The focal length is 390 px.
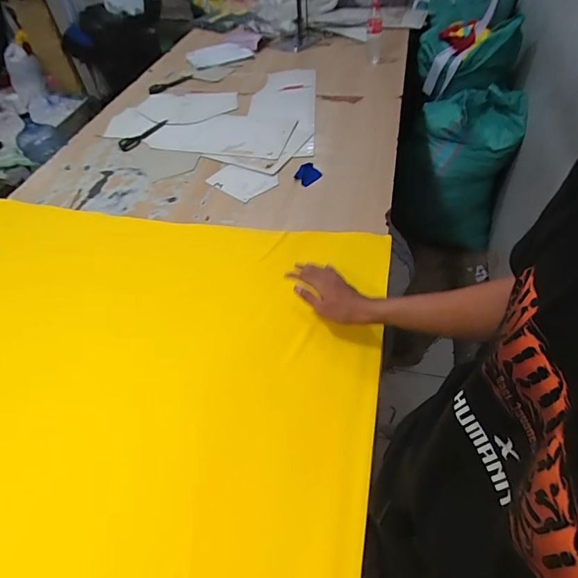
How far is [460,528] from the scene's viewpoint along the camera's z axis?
0.316m

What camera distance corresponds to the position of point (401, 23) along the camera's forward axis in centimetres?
189.5

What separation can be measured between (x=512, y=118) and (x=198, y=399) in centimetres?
175.7

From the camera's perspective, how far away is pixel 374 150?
127.4 centimetres

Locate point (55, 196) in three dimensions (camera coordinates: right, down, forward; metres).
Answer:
(-0.740, -0.292, 1.238)

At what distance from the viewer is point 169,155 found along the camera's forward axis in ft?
4.501

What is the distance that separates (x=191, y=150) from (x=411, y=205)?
3.111ft

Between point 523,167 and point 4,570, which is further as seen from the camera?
point 523,167

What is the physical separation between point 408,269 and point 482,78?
35.29 inches

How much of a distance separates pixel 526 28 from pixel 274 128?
4.015 ft

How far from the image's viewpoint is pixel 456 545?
1.045 ft

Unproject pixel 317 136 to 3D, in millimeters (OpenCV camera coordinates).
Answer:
(91, -492, 1259)

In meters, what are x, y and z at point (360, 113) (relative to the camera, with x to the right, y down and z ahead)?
(0.258, -0.635, 1.410)

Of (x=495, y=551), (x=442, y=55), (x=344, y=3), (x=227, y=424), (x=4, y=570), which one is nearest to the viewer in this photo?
(x=495, y=551)

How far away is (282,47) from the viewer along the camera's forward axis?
5.908 feet

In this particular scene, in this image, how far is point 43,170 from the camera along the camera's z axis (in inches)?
53.50

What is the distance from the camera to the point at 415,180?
66.87 inches

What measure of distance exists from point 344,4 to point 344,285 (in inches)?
74.42

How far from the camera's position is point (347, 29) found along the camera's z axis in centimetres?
199.6

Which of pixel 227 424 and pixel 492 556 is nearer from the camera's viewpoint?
pixel 492 556

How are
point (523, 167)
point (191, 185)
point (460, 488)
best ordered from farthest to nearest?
point (523, 167)
point (191, 185)
point (460, 488)

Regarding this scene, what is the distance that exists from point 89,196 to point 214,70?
3.093ft

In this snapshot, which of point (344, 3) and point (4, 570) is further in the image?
point (344, 3)
